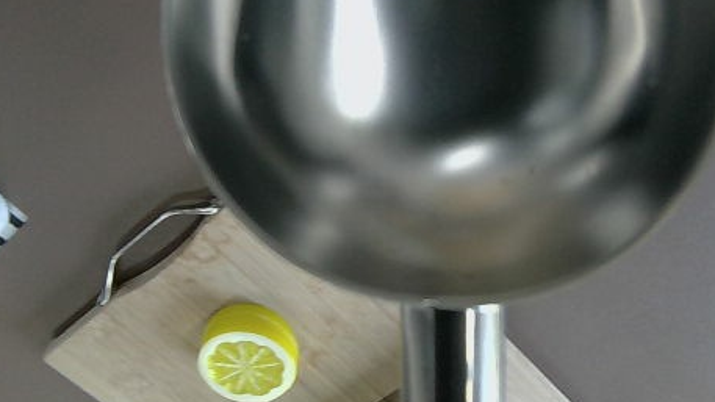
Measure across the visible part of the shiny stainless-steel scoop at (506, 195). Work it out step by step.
Physical size ≈ 7.9 cm
Edges: (222, 195), (671, 195)
Size in the image = 671 - 222 = 449 px
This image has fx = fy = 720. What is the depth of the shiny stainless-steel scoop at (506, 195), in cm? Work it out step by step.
Depth = focal length · physical size / size in the image = 720 · 7.9 / 449 = 12.7 cm
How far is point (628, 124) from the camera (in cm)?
12.2
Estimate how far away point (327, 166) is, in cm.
12.2
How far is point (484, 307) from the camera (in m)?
0.112
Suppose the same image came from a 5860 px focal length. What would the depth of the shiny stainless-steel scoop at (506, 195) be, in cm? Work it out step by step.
Depth = focal length · physical size / size in the image = 5860 · 7.9 / 449 = 103.1 cm
